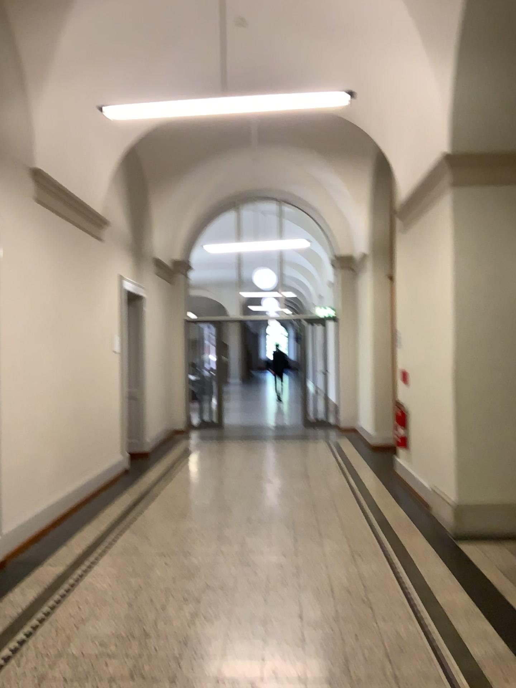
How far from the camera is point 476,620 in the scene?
3125 millimetres

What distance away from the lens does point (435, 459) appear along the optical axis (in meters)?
4.99

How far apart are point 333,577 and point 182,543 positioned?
127 cm

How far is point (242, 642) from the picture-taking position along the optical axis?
2.92 metres

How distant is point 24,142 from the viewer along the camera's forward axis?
4.67 m

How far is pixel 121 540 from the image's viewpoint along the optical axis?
448 cm

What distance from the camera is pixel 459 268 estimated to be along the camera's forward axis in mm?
4586

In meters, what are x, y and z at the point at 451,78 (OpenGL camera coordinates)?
(1.52, 2.09, -4.56)

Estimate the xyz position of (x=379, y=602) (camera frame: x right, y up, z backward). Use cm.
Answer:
(70, -152, -338)

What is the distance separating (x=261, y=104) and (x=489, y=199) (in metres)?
2.25

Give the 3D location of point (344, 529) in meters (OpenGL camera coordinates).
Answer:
(0.70, -1.54, -4.75)

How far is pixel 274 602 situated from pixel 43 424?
252cm

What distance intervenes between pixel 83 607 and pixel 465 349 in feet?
10.8

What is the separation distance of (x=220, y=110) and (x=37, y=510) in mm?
3336

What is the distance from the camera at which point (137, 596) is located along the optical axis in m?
3.49

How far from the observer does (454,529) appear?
14.9 feet

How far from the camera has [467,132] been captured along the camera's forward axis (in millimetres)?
4594
